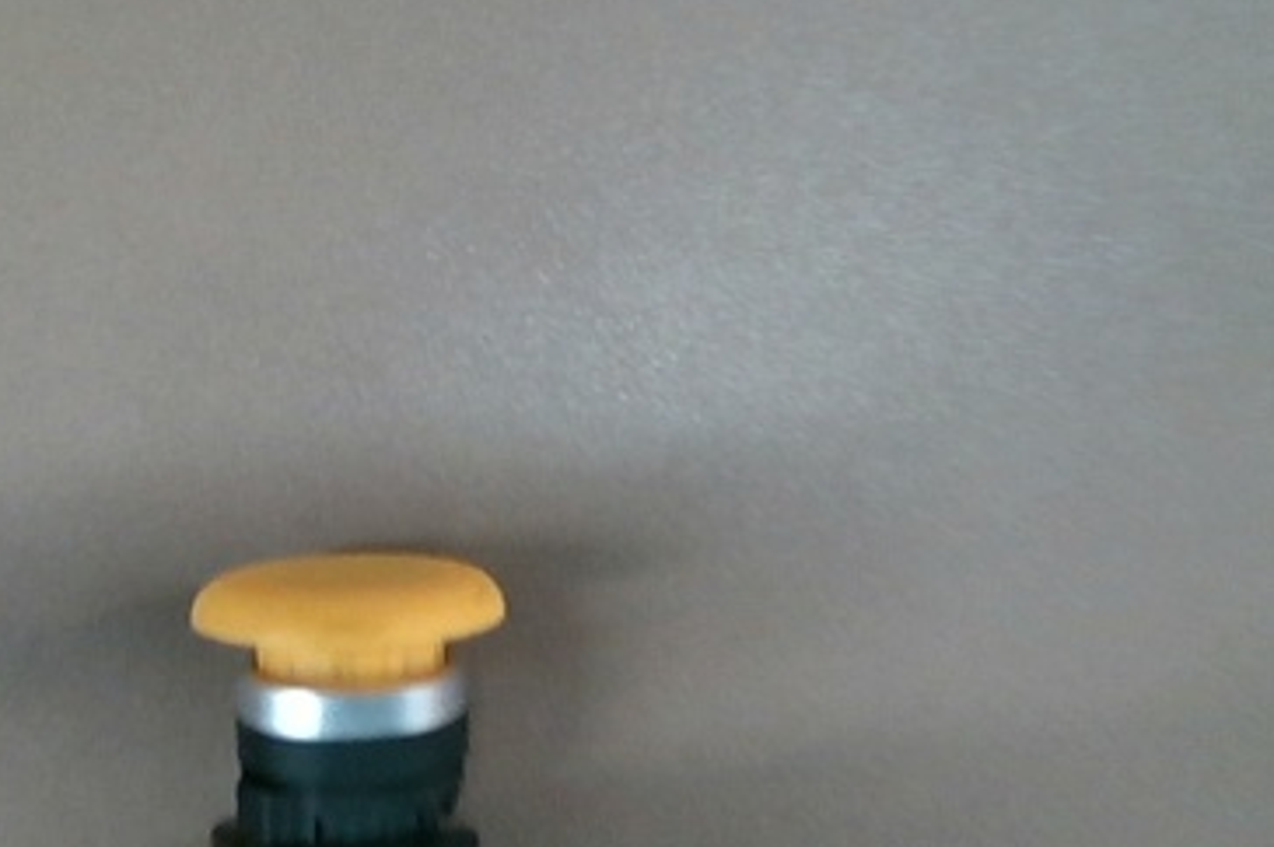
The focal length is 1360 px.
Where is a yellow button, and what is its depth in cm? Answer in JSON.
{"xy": [327, 621], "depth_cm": 17.3}
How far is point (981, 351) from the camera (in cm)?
19.5
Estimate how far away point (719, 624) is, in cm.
19.7
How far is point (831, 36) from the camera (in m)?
0.194
